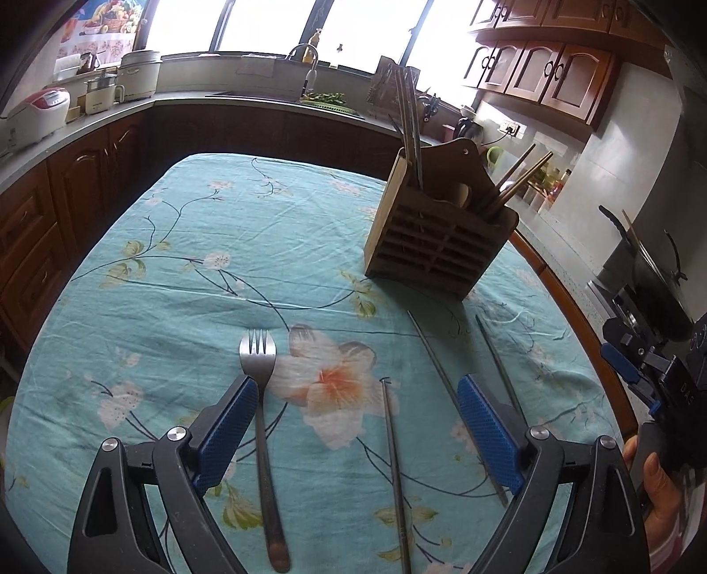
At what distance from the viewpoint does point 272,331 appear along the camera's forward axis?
0.859 ft

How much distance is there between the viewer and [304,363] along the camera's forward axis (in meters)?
0.248

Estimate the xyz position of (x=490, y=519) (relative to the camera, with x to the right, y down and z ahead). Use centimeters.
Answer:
(11.7, 18.9, 16.5)

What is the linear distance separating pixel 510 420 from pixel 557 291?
2.026 ft

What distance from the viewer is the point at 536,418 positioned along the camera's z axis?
26.4cm

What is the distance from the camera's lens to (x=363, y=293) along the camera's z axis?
33.1cm

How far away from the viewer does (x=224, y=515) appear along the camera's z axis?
13.2 cm

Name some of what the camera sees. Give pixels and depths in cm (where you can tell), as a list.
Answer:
- grey counter [113, 114]
- steel fork [263, 424]: 19.6 cm
- teal floral tablecloth [212, 265]: 28.9 cm
- rice cooker [38, 113]
- sink [258, 96]
- wooden utensil holder [435, 241]: 31.9 cm

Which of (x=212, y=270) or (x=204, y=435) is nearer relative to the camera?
(x=204, y=435)

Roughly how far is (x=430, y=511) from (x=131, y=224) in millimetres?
463

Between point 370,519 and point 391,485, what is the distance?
3.4 cm

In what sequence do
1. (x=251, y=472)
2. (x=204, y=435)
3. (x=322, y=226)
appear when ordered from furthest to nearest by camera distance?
(x=322, y=226) > (x=251, y=472) > (x=204, y=435)

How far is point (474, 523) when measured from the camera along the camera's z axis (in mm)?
162

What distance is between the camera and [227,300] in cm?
26.8

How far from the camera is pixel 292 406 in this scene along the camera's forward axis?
215mm

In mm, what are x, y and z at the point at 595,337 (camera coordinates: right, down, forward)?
(476, 77, 402)

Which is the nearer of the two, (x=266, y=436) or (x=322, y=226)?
(x=266, y=436)

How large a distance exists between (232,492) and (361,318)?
0.213m
